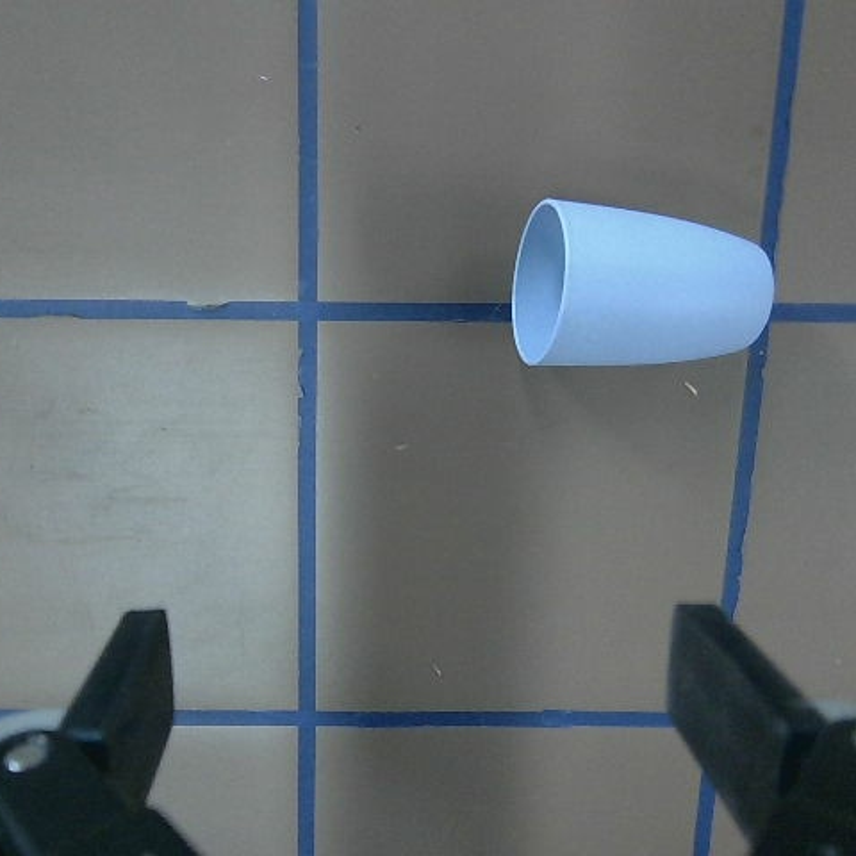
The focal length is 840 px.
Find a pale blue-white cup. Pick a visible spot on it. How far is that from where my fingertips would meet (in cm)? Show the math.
Where the fingertips would meet: at (418, 627), depth ≈ 15.9 cm
Pale blue-white cup: at (619, 286), depth ≈ 36.1 cm
Ahead = object depth - fingertip depth = 36.1 - 15.9 = 20.2 cm
Right of the fingertips ≈ 10.1 cm
Down from the fingertips ≈ -9.9 cm
Total distance = √(ahead² + right² + down²) = √(20.2² + 10.1² + (-9.9)²) = 24.7 cm
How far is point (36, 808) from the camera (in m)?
0.088
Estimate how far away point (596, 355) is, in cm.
38.4
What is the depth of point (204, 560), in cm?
46.4
